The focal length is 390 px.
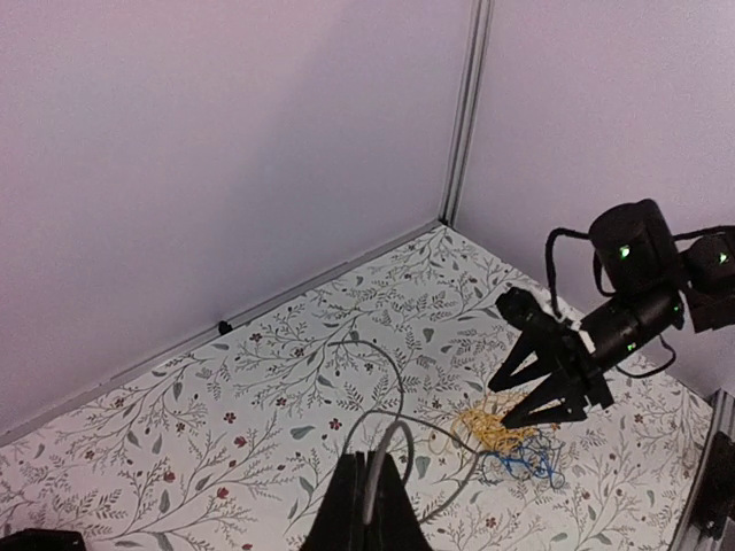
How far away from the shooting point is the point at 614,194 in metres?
0.598

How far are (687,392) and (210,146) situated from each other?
2.866 feet

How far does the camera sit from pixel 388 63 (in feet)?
1.889

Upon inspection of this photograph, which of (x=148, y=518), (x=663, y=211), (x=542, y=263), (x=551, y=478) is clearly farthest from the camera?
(x=542, y=263)

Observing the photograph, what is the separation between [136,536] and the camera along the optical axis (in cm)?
33.3

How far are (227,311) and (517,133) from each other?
0.634 metres

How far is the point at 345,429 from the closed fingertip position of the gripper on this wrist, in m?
0.420

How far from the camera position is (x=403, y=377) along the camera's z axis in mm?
554

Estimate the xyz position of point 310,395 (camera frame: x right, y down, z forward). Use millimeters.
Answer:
(-73, 173, 519)

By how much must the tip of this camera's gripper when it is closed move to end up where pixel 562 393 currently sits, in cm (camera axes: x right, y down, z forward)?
(16.7, 5.2, 19.7)

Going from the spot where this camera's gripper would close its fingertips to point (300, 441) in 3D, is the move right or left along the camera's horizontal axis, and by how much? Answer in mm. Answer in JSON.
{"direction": "left", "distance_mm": 81}

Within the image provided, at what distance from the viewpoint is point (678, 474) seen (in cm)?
40.4

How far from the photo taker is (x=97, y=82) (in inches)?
12.55

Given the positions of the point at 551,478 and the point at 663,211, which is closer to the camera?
the point at 551,478

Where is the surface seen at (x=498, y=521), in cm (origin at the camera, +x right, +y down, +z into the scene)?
(16.3, 30.2, 38.5)

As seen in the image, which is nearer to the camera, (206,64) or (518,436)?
(206,64)

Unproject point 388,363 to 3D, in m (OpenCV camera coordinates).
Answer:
(0.037, 0.139, 0.573)

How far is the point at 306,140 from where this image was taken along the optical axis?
1.818ft

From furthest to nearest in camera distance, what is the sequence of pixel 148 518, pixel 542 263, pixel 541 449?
pixel 542 263, pixel 541 449, pixel 148 518

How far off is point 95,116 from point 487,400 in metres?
0.621

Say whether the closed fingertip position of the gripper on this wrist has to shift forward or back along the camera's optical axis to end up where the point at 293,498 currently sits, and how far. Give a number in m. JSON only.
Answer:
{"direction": "forward", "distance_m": 0.310}

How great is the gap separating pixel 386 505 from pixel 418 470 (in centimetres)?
42.9

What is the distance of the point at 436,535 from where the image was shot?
1.230 ft

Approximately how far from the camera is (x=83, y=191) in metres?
0.368

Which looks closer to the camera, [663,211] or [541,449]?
[541,449]

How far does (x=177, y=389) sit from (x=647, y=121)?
0.848 m

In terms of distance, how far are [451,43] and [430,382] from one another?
1.973 feet
